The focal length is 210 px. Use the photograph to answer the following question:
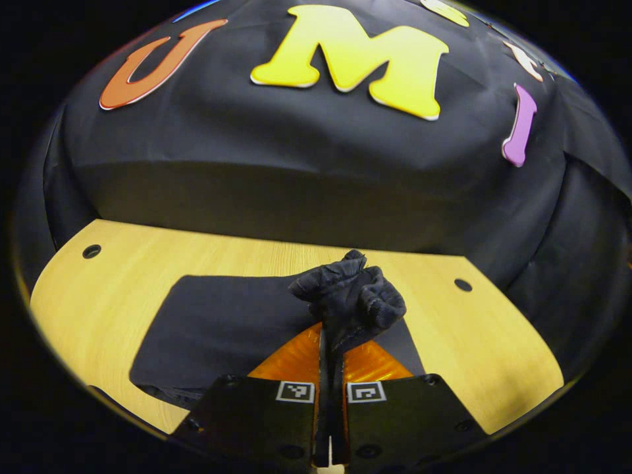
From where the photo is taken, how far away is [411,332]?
258 millimetres

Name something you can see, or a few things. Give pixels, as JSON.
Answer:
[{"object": "pale wooden table", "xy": [496, 355]}]

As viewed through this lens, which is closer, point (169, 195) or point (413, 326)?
point (413, 326)

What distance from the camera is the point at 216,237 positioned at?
0.407 m

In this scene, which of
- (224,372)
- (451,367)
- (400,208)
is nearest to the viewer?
(224,372)

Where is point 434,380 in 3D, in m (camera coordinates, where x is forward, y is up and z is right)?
(0.057, -0.068, 0.047)

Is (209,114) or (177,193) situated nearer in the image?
(209,114)

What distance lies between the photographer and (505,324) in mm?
267

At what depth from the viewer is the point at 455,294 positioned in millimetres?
355

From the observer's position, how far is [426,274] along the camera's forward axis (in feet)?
1.356

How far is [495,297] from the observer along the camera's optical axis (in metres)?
0.354

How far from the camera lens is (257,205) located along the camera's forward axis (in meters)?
0.384

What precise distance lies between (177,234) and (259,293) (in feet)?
0.855

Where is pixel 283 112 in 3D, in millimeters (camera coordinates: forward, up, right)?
(285, 230, -58)

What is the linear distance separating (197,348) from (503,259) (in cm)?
84.2

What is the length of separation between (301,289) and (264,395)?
8.6 cm

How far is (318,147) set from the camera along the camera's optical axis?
32.7 cm

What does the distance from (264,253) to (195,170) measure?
0.731 ft
